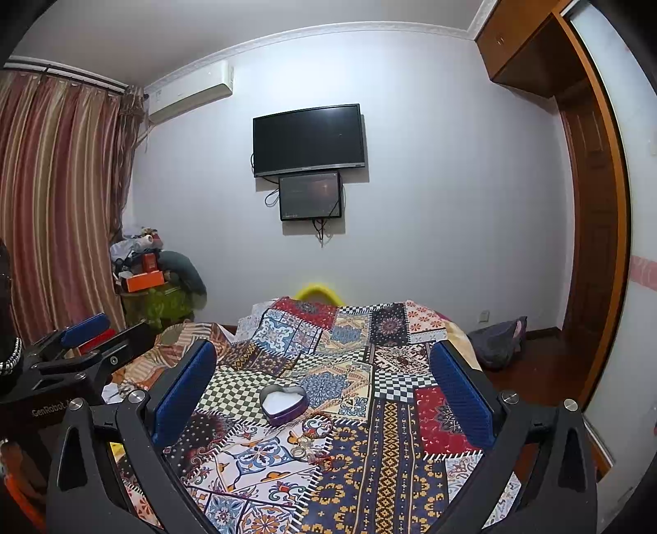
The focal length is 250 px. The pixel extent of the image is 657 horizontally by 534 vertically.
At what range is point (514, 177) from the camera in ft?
4.27

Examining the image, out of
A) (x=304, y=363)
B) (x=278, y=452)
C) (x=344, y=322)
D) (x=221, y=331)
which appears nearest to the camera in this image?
(x=278, y=452)

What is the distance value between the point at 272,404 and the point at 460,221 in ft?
5.04

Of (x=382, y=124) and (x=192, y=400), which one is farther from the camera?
(x=382, y=124)

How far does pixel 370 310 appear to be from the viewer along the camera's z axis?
3.353 feet

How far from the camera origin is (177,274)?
163.0 centimetres

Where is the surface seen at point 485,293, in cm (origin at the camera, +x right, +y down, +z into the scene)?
(116.8, 15.2, 150.7)

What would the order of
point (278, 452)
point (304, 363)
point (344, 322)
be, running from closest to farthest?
1. point (278, 452)
2. point (304, 363)
3. point (344, 322)

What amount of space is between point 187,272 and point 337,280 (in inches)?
42.39

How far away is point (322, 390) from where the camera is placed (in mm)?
513

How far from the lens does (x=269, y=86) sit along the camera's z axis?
1.47m

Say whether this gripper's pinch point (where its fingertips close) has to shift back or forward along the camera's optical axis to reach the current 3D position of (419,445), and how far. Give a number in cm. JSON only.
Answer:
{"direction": "forward", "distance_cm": 17.8}

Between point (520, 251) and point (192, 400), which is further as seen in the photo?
point (520, 251)

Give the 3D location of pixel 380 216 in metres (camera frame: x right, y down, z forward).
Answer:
(0.381, -0.348, 1.540)

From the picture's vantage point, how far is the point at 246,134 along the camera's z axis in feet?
5.16

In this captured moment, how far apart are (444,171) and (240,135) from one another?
1.42 m

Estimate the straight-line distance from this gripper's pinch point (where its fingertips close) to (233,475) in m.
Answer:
0.30

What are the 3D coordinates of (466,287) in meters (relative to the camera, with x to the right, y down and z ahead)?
(1.003, 0.106, 1.527)

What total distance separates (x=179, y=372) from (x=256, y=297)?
1767 millimetres

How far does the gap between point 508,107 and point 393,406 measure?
2.08 metres

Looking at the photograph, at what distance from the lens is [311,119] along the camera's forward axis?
1.42 metres

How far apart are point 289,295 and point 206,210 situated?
0.89 meters

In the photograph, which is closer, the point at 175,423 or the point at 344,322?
the point at 175,423

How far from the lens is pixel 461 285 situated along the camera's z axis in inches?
60.29

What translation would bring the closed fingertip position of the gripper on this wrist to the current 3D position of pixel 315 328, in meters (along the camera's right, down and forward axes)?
(-0.018, 0.169, 0.775)

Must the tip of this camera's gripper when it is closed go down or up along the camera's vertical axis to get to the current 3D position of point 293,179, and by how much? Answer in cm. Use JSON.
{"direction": "up", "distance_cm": 61.4}

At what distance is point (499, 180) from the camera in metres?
1.33
